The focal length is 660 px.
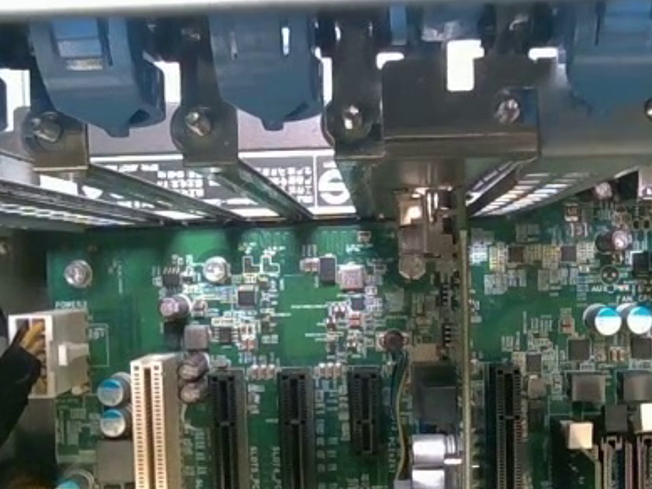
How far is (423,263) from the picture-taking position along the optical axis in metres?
0.19

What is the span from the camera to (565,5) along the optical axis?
0.08 metres

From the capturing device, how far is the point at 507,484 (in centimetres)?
18.7

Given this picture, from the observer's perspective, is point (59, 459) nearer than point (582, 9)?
No

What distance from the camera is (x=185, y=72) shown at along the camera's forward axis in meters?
0.09

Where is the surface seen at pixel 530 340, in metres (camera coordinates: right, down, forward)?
(0.062, 0.029, 0.193)

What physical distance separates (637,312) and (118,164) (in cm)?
14.9

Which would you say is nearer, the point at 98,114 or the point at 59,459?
the point at 98,114

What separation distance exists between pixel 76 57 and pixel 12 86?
0.75 inches

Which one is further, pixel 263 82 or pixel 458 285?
pixel 458 285

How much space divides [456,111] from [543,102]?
0.01 m

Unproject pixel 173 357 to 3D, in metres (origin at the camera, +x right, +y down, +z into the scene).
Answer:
(-0.044, 0.033, 0.194)

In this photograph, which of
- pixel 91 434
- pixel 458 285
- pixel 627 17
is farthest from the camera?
pixel 91 434

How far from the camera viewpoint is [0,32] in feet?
0.29

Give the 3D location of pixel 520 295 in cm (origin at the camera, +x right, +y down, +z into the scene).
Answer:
(5.8, 1.5, 19.4)

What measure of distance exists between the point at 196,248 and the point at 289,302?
3.2 cm

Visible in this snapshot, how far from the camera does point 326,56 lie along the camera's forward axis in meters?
0.09

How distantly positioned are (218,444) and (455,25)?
0.15m

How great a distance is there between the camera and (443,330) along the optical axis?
7.68 inches

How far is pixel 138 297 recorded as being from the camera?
0.666 ft

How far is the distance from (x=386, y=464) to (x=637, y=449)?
0.07 metres

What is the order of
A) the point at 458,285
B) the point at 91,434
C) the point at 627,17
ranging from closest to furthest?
1. the point at 627,17
2. the point at 458,285
3. the point at 91,434

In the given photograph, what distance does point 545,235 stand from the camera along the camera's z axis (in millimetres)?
194
